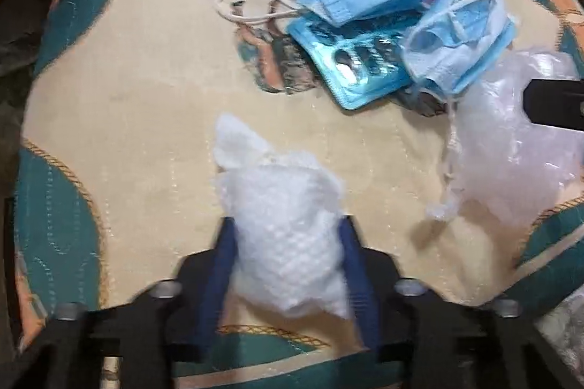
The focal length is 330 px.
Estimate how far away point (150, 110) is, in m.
0.172
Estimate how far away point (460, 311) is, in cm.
6.9
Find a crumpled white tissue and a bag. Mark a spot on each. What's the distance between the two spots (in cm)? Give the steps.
Crumpled white tissue: pixel (278, 204), depth ≈ 11.5 cm
Bag: pixel (514, 150), depth ≈ 12.1 cm
Difference in the image plane ≈ 10.6 cm
Depth difference = 12.1 − 11.5 = 0.6 cm
Total distance = √(difference in the image plane² + depth difference²) = √(10.6² + 0.6²) = 10.6 cm
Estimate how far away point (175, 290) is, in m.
0.076
